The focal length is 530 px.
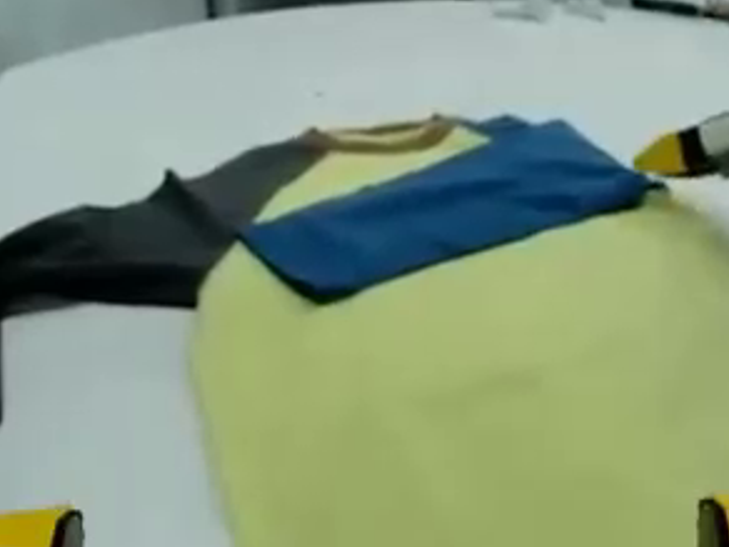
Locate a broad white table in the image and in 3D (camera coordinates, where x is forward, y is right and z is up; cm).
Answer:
[76, 143], at (47.5, -29.6, 13.1)

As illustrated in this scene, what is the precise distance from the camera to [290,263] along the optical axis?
0.300 m

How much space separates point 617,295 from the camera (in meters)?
0.277

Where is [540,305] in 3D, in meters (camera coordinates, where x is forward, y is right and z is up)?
(0.272, 0.094, -0.017)

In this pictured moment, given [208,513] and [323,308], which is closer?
[208,513]

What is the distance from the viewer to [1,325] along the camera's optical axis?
0.860 feet

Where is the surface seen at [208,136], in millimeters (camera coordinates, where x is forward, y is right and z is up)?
(466, -145, 127)

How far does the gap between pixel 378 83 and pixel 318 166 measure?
0.757 ft

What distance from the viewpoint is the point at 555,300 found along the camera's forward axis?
0.907 ft

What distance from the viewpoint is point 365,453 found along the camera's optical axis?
0.672 feet

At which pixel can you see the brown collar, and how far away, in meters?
(385, 136), 0.442 meters

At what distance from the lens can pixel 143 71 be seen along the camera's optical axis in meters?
0.681

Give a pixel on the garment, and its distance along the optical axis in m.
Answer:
(500,418), 0.216 m

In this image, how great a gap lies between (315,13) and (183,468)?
0.987 meters

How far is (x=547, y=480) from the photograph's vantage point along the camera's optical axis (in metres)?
0.190

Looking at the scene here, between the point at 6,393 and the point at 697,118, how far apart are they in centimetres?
71.8

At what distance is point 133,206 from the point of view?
1.175 feet

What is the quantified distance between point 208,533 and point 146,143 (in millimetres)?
386

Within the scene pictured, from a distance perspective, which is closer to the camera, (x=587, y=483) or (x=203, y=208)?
(x=587, y=483)

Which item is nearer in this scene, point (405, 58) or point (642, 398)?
point (642, 398)

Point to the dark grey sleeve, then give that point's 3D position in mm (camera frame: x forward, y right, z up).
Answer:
[51, 271], at (275, -185, 1)
